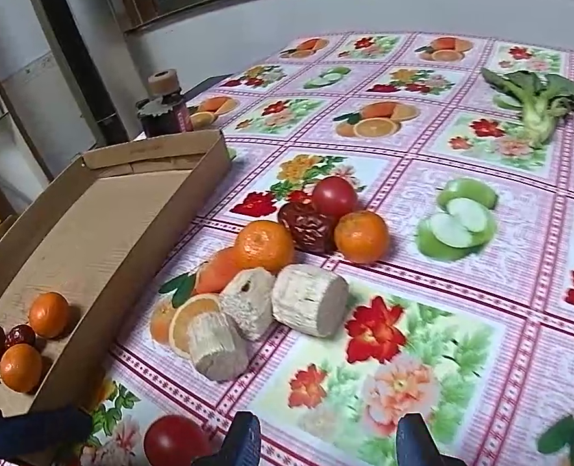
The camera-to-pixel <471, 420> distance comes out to 147 mm.
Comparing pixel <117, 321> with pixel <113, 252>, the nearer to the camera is pixel <117, 321>.
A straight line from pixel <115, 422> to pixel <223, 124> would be 374 mm long.
